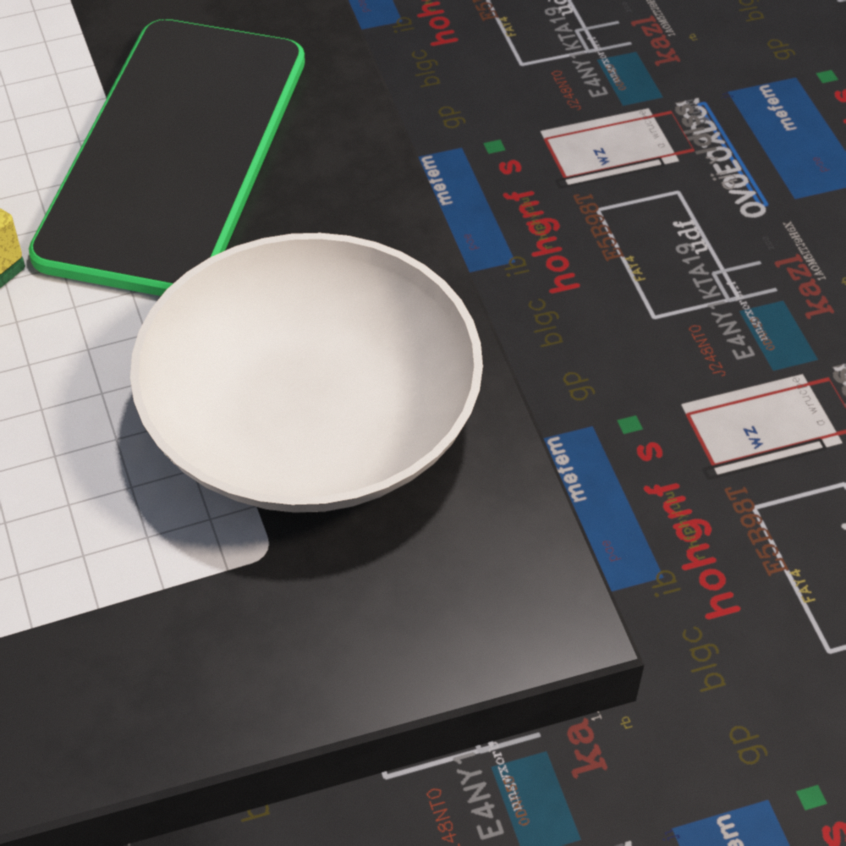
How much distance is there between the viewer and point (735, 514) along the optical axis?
1.501 metres

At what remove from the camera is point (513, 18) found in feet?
6.300

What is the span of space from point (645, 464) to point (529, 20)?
63.7 cm

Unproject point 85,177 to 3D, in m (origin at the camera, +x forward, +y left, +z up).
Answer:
(0.692, 0.140, 0.102)

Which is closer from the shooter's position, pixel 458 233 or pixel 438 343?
pixel 438 343

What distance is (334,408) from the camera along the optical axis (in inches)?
24.59

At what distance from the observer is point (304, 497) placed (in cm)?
56.6

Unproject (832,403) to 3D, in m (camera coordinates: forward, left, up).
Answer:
(1.580, -0.388, 0.018)

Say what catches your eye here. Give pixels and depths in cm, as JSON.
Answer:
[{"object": "bowl", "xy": [306, 371], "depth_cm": 63.5}]

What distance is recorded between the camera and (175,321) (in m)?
0.625

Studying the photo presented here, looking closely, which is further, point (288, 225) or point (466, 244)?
point (466, 244)

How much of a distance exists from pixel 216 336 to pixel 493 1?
138.9 cm

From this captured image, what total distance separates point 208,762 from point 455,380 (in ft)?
0.549

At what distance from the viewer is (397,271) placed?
0.637m

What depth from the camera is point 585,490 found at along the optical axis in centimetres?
151.6

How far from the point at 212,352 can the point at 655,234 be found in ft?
3.730

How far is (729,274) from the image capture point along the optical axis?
1.680 meters

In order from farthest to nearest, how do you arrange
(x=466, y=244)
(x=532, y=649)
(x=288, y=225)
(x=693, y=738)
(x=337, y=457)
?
(x=466, y=244) > (x=693, y=738) > (x=288, y=225) > (x=337, y=457) > (x=532, y=649)
